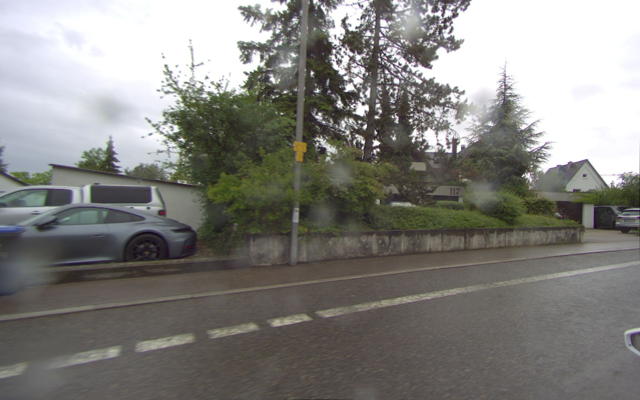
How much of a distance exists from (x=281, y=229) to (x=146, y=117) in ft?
15.2

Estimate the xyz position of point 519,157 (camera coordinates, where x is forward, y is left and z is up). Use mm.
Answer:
(21856, -13135, 2872)

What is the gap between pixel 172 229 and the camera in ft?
22.2

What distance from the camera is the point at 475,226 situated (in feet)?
34.5

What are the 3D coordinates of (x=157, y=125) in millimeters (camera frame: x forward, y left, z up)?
(8580, 4308, 1941)

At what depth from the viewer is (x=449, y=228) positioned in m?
9.97

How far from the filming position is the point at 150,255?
6.51 meters

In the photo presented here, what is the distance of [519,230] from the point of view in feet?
37.9

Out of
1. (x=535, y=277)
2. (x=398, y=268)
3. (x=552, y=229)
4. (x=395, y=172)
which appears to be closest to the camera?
(x=535, y=277)

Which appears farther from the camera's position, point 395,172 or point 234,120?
point 395,172

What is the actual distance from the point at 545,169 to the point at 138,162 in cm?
6312

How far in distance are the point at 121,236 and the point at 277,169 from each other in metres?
3.34

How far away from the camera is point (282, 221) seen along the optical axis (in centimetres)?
852

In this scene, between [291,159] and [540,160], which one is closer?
[291,159]

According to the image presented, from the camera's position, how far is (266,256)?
698 centimetres

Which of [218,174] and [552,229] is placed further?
[552,229]

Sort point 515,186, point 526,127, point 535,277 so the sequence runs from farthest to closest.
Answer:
point 526,127, point 515,186, point 535,277

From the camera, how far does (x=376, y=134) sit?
14.1 metres

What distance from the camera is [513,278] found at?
668 cm

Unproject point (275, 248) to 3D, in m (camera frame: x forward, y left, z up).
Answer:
(7.13, 1.02, -0.96)

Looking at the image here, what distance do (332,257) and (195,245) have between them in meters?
3.10

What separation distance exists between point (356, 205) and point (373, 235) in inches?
34.4

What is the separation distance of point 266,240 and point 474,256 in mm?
5729
